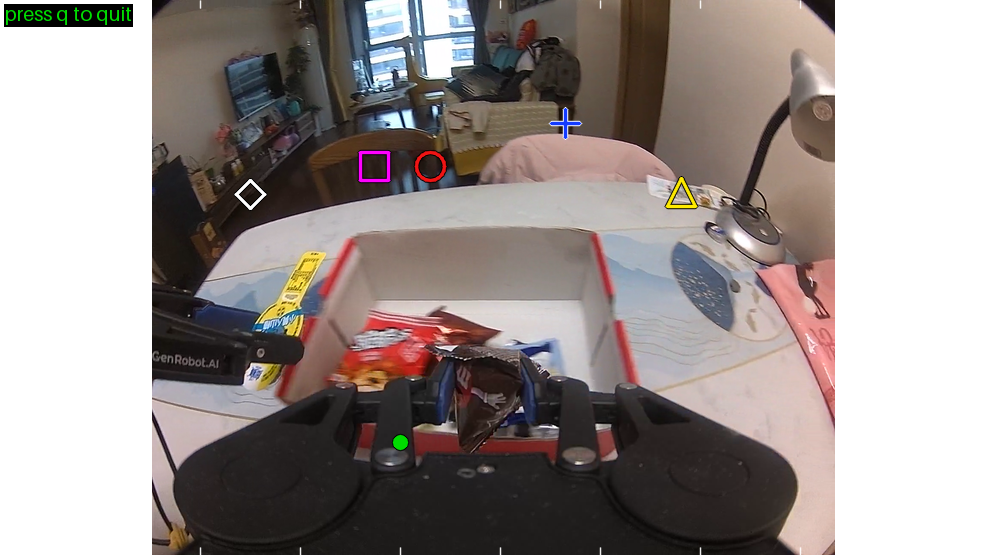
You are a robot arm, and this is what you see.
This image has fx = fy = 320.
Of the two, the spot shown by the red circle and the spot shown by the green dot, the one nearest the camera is the spot shown by the green dot.
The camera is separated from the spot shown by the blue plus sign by 179.8 centimetres.
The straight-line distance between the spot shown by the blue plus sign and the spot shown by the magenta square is 136.4 centimetres.
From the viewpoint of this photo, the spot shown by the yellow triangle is 57.9 centimetres away.
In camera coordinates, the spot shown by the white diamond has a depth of 244.7 centimetres.
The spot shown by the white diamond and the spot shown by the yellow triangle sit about 346.9 centimetres from each other.
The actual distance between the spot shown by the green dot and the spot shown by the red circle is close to 99.1 centimetres.
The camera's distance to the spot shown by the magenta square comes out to 98.8 centimetres.
